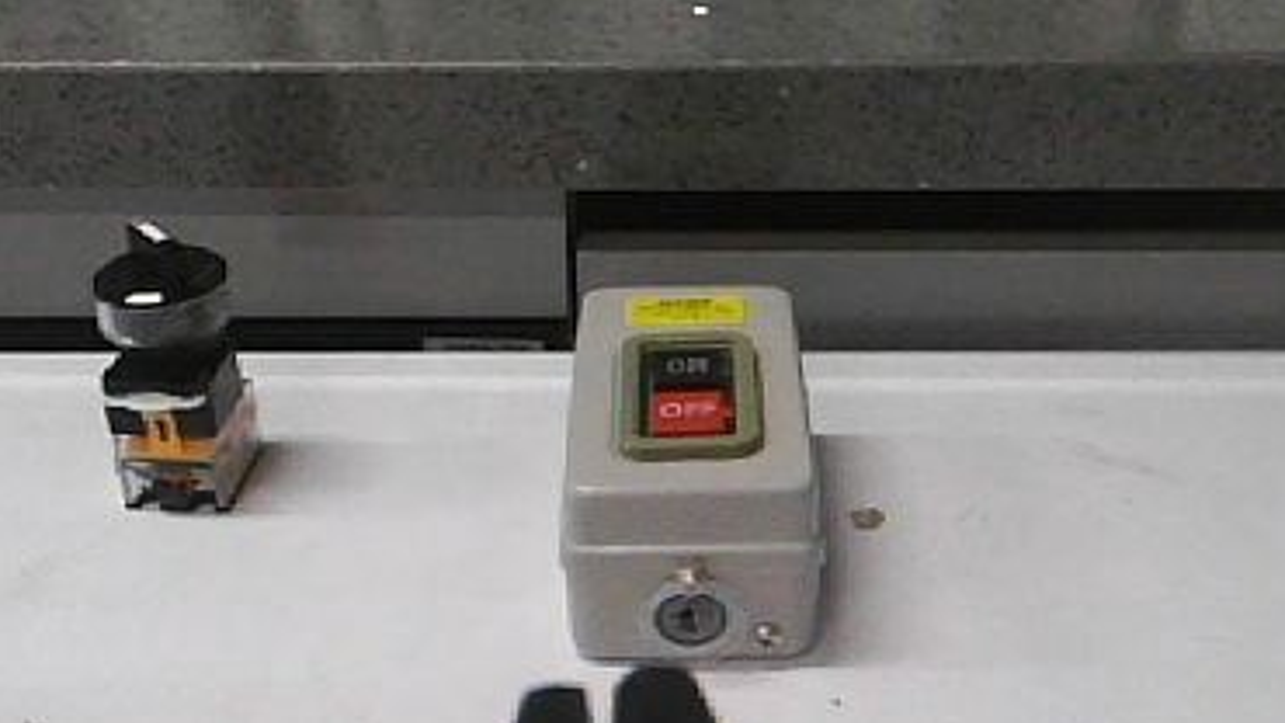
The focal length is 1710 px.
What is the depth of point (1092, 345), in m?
0.529
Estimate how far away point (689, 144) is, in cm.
48.9
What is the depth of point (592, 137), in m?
0.490
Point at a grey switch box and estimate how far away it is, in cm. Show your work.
Position in the image: (692, 554)
Opposite edges: (567, 474), (814, 474)
Apparent size = 814 - 567 = 247 px
Actual size ≈ 5.5 cm
Distance = focal length × actual size / apparent size = 1710 × 5.5 / 247 = 38.1 cm
